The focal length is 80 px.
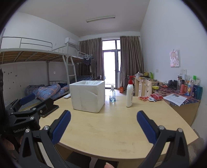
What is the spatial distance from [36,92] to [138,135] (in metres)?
1.893

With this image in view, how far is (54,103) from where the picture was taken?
21.67 inches

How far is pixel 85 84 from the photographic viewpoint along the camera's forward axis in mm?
405

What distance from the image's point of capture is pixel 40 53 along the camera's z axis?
1.205 metres

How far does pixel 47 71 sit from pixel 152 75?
11.682 ft

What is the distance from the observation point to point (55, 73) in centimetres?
264.6

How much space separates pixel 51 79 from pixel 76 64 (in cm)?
182.6

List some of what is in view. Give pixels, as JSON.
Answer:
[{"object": "cluttered desk", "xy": [181, 94]}, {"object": "dark tablet", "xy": [49, 109]}]

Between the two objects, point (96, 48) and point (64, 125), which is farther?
point (96, 48)

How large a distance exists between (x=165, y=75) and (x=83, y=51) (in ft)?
13.072

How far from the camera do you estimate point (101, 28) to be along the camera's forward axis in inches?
122.13

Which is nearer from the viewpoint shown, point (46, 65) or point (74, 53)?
point (46, 65)

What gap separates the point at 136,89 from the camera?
2.540 meters

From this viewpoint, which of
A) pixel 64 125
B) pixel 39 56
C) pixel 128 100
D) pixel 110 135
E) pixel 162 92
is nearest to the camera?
pixel 64 125

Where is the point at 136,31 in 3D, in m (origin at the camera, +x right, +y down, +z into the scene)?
(1.698, -2.930, 3.074)

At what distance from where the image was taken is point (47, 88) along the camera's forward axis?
135.1 cm

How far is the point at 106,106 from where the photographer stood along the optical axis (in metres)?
0.512

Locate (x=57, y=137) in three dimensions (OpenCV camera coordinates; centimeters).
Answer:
(-5.1, 5.4, 6.4)
